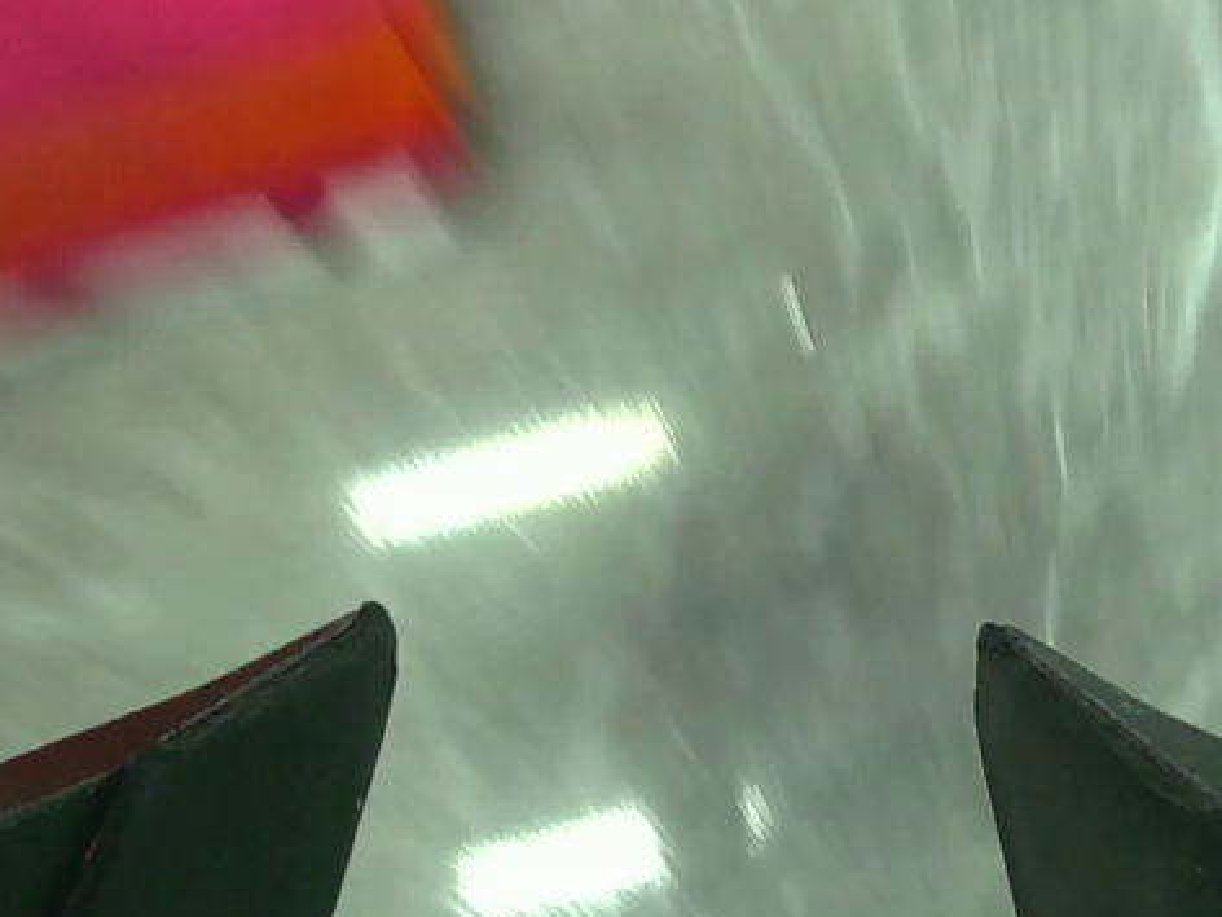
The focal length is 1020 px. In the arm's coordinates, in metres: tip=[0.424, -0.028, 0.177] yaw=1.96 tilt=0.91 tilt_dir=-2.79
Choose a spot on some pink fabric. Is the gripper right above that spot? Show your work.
Pink fabric: pixel (42, 3)
Where the gripper would land: (678, 596)
Offset right in the image ≈ -0.133 m
Offset up in the image ≈ 0.125 m
Image right, in the arm's axes = (cos(yaw), sin(yaw)) = (cos(1.96), sin(1.96)) = (-0.379, 0.925)
Image up, in the arm's axes = (-sin(yaw), cos(yaw)) = (-0.925, -0.379)
Move = offset right × image right + offset up × image up = -0.133 × (-0.379, 0.925) + 0.125 × (-0.925, -0.379) = (-0.065, -0.170) m
Target = tip + move = (0.424, -0.028) + (-0.065, -0.170) = (0.359, -0.198) m
Length of the move = √((-0.065)² + (-0.170)²) = 0.182 m
Lined up (within 0.02 m)? 0.182 ≥ 0.02, so no
